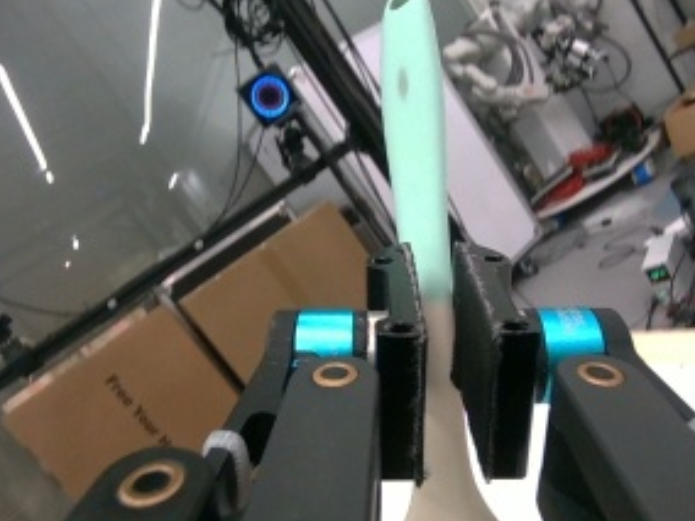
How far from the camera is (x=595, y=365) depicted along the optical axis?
66 mm

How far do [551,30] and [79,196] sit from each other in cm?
263.3

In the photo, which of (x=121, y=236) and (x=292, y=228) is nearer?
(x=292, y=228)

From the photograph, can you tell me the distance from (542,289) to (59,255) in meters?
2.27

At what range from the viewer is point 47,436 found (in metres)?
1.83

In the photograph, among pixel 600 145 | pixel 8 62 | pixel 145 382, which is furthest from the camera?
pixel 600 145

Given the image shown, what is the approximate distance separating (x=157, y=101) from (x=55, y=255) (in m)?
0.93

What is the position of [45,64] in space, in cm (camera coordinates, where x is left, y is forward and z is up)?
(144.9, 265.6, 94.2)

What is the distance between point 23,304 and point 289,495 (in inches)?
114.64

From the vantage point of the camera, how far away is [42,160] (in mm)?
2619

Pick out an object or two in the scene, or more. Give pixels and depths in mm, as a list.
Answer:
- spatula [414, 125]: 121 mm

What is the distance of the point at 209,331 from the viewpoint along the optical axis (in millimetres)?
2065

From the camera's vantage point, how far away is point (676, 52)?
106.35 inches

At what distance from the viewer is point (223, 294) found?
2102 mm

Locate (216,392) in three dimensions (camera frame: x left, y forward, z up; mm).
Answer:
(493, 2045, -504)

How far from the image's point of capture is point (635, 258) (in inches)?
80.88

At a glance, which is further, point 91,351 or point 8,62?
point 8,62

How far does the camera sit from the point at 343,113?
1571mm
